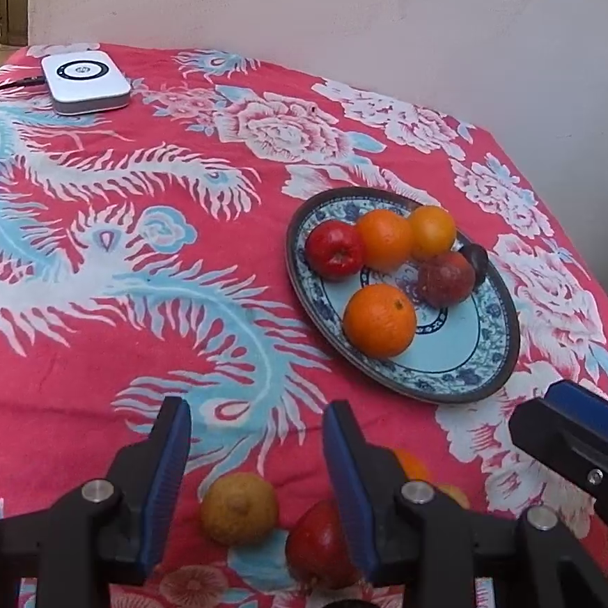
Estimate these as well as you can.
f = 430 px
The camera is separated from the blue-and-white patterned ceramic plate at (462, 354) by 21.0 cm.
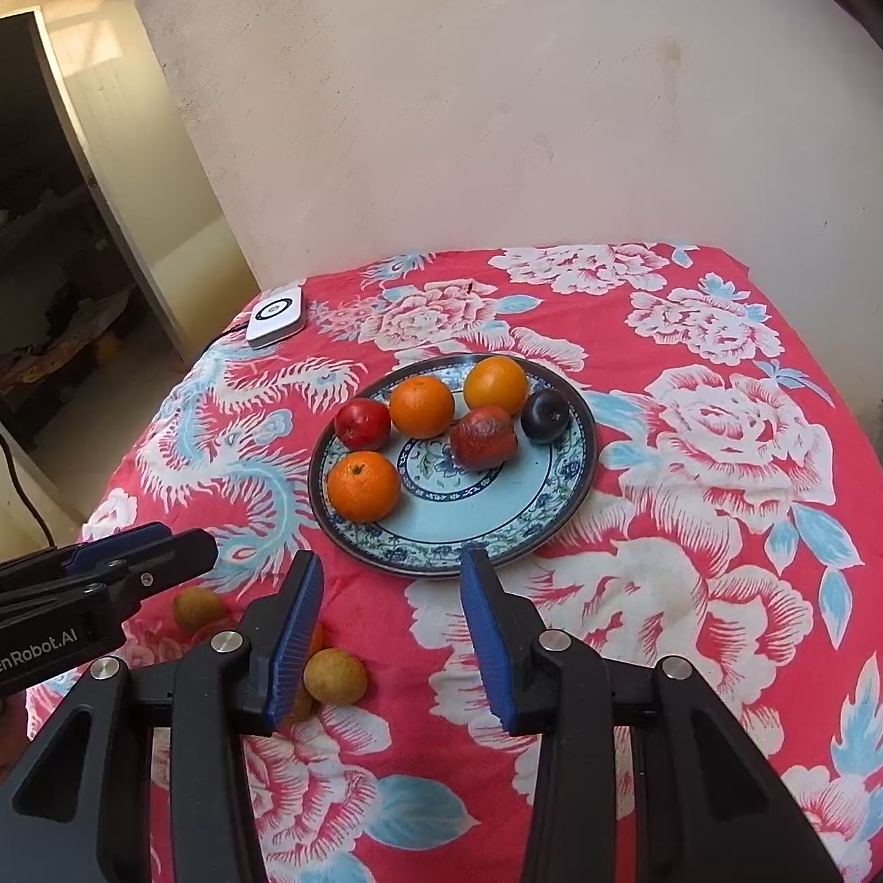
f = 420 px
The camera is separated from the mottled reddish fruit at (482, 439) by 18.8 cm.
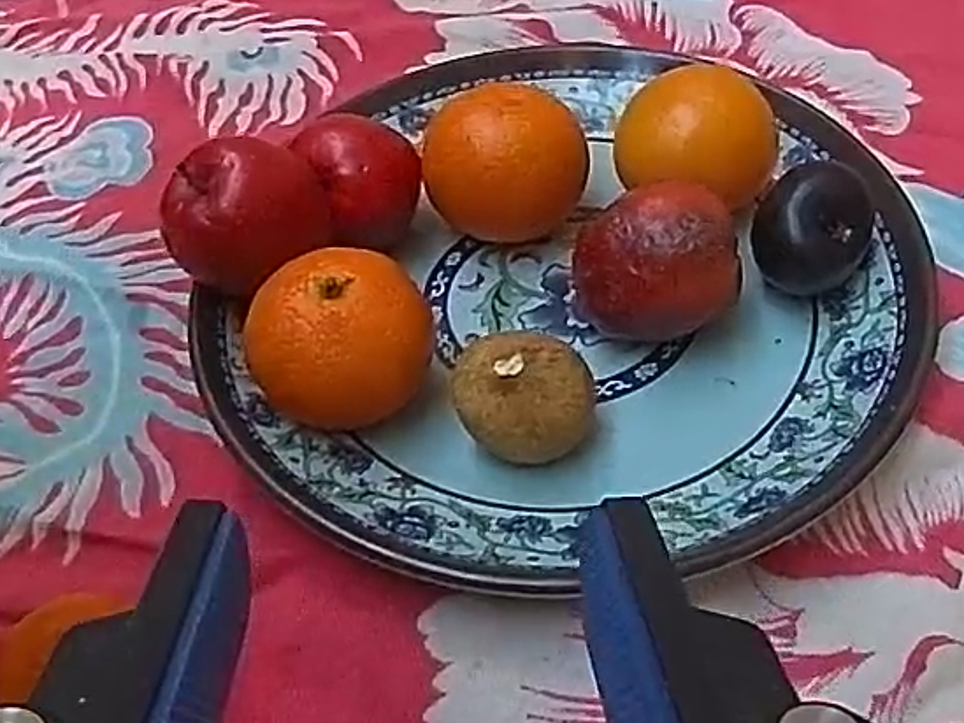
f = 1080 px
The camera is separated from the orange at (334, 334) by 18.5 cm.
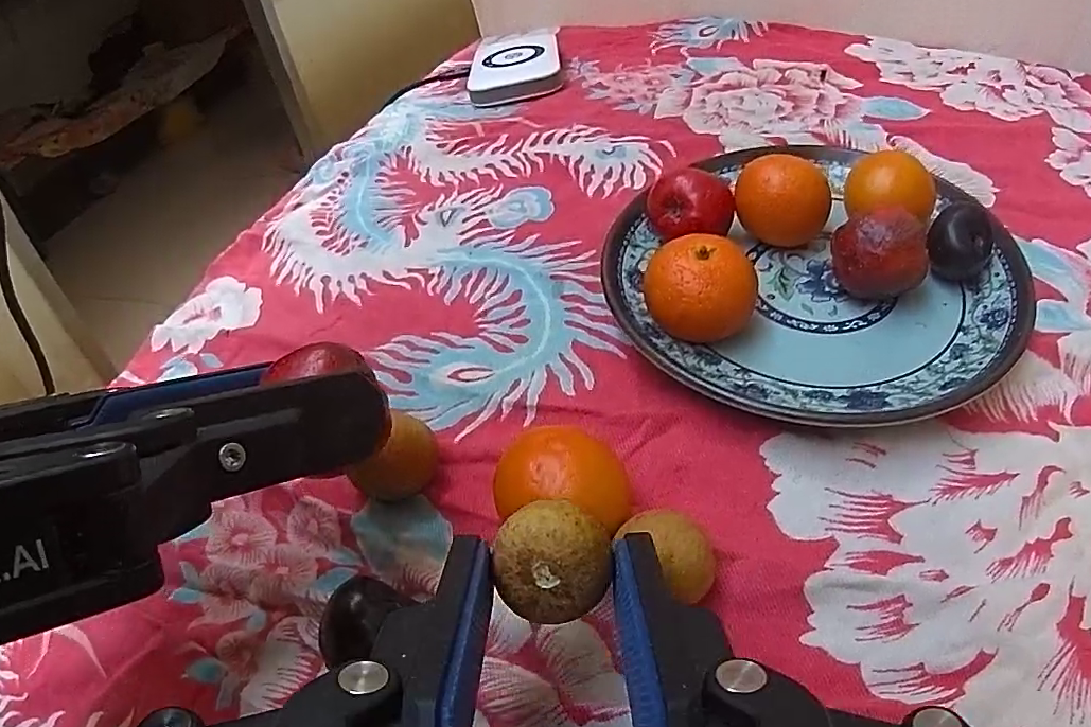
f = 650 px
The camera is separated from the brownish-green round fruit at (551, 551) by 11.4 cm.
